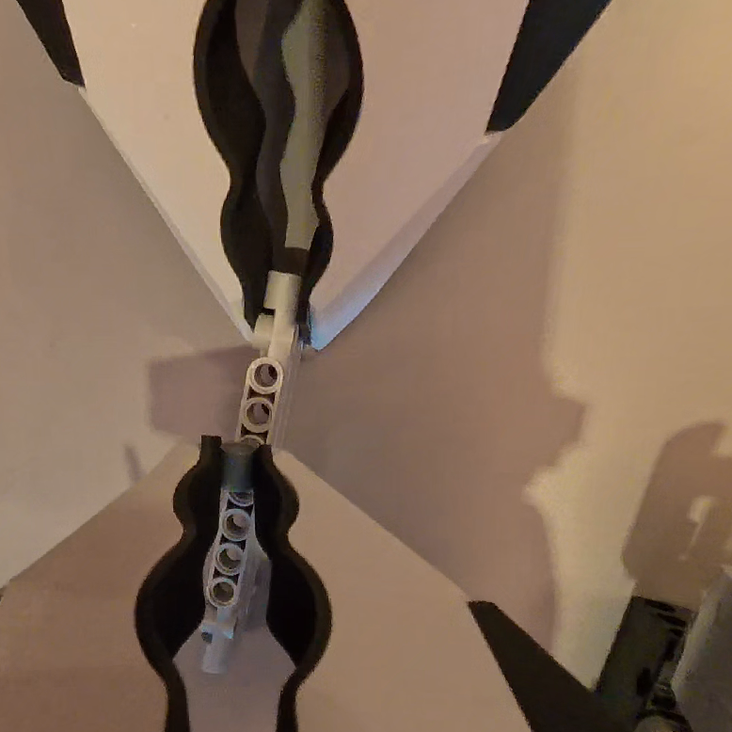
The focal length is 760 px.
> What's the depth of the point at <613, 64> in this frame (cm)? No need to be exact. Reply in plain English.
It's roughly 17 centimetres from the lens.
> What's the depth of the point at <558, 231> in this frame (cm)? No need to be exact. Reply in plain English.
It's roughly 17 centimetres from the lens.
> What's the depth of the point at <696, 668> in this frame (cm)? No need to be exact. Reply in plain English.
It's roughly 13 centimetres from the lens.
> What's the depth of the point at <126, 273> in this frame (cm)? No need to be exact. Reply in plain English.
It's roughly 18 centimetres from the lens.
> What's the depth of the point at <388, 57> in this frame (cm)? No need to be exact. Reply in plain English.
It's roughly 11 centimetres from the lens.
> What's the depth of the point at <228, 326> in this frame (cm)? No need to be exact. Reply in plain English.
It's roughly 18 centimetres from the lens.
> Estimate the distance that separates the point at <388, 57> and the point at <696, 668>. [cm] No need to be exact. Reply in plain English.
About 11 centimetres apart.
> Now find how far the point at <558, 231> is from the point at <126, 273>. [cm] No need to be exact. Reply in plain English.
9 centimetres
